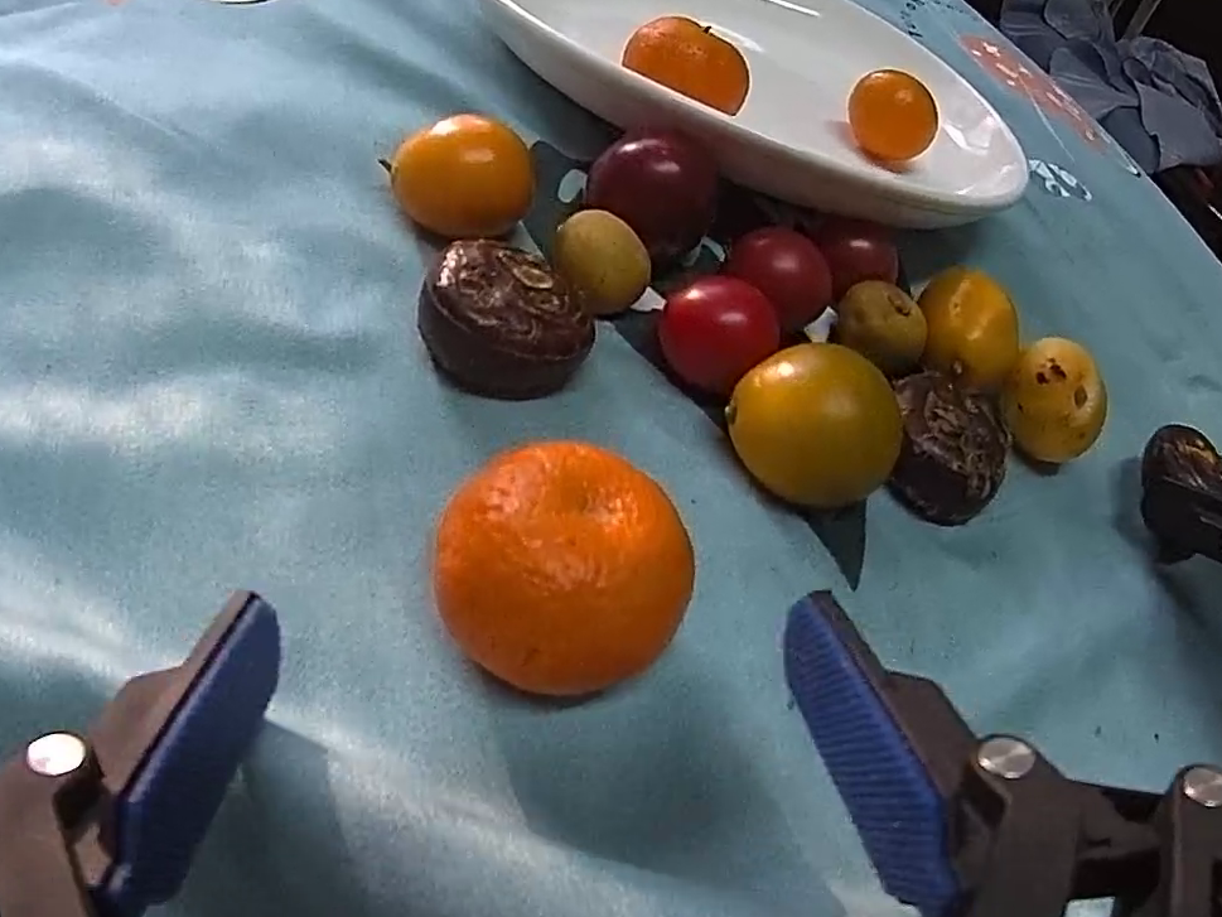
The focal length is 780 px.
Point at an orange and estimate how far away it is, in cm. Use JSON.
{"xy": [561, 556], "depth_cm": 11.8}
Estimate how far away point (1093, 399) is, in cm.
19.6
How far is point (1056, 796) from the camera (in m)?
0.058
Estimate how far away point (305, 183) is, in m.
0.213
